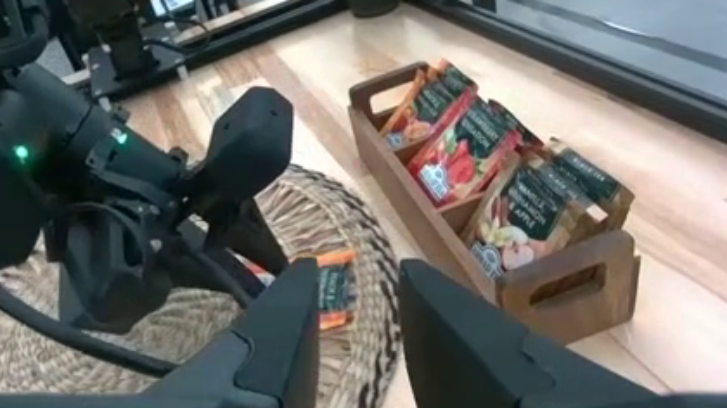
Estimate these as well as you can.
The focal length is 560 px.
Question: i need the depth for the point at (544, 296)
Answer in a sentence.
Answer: The z-distance from the camera to the point at (544, 296) is 11.5 in.

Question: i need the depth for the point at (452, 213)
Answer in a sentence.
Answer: The z-distance from the camera to the point at (452, 213) is 13.5 in.

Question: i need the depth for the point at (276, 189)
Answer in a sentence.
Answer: The z-distance from the camera to the point at (276, 189) is 18.1 in.

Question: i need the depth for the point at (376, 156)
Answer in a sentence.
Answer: The z-distance from the camera to the point at (376, 156) is 16.7 in.

